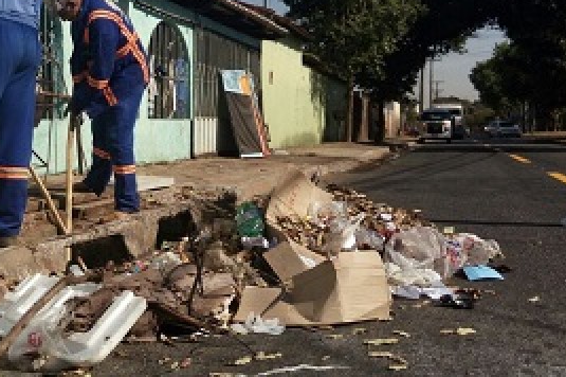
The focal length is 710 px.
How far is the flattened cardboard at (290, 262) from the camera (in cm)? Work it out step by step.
Edge pixels: (280, 280), (323, 256)
Actual span ~ 29.5 cm
Span in pixels = sqrt((323 - 280)**2 + (280 - 256)**2) = 49 px
Depth = focal length * actual span / span in pixels = 710 * 29.5 / 49 = 427.4 cm
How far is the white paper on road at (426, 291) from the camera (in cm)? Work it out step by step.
Edge pixels: (391, 292), (454, 292)
Actual span ~ 37.2 cm
Span in pixels = 454 - 391 = 63 px
Depth = focal length * actual span / span in pixels = 710 * 37.2 / 63 = 419.2 cm
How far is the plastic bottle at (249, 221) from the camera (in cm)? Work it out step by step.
Edge pixels: (249, 201), (249, 237)
Actual span ~ 26.7 cm
Span in pixels = 237 - 201 = 36 px
Depth = focal length * actual span / span in pixels = 710 * 26.7 / 36 = 526.6 cm
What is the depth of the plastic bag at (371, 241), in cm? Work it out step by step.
Edge pixels: (355, 239), (384, 239)
Actual span ~ 19.9 cm
Span in pixels = 384 - 355 = 29 px
Depth = focal length * actual span / span in pixels = 710 * 19.9 / 29 = 487.2 cm
